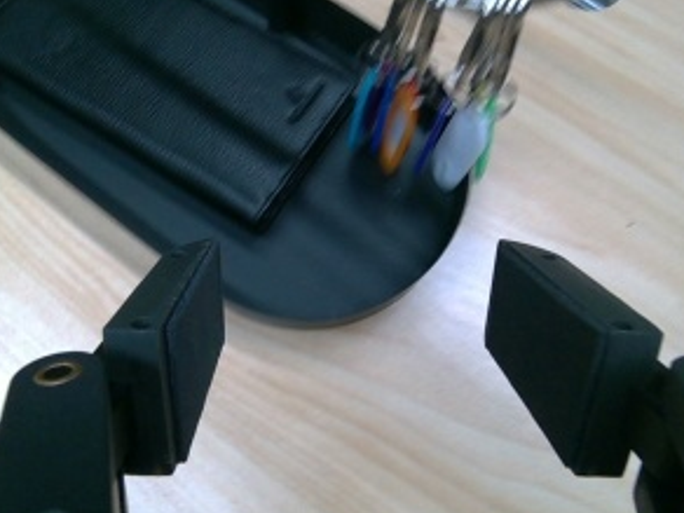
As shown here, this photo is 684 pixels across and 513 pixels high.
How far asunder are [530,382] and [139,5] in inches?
11.11

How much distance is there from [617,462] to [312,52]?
0.256m

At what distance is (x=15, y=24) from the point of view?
0.847ft

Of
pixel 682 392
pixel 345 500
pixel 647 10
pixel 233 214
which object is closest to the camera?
pixel 682 392

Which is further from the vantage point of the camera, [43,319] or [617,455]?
[43,319]

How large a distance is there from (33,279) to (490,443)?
0.757 feet

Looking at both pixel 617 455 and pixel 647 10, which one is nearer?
pixel 617 455

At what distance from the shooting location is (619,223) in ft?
0.880

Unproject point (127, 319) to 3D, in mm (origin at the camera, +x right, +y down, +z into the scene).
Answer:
(-31, 9, 72)

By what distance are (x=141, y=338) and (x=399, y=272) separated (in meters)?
0.190

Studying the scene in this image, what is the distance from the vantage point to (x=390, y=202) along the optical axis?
10.29 inches

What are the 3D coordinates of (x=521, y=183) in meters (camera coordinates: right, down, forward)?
(0.093, -0.038, 0.271)

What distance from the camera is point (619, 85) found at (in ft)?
0.958

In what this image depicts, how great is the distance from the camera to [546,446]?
23.5 centimetres

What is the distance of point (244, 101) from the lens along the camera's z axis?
25.7 centimetres

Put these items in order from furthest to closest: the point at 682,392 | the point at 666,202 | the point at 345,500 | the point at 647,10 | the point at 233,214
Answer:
the point at 647,10 → the point at 666,202 → the point at 233,214 → the point at 345,500 → the point at 682,392

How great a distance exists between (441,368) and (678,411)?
0.178 meters

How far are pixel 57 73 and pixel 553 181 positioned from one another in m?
0.263

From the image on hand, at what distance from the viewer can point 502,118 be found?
28.2 cm

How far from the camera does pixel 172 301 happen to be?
0.077m

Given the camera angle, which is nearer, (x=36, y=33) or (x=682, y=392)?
(x=682, y=392)

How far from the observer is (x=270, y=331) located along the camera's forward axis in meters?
0.242

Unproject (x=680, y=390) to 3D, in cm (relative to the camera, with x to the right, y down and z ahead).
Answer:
(4.4, 1.7, 6.8)
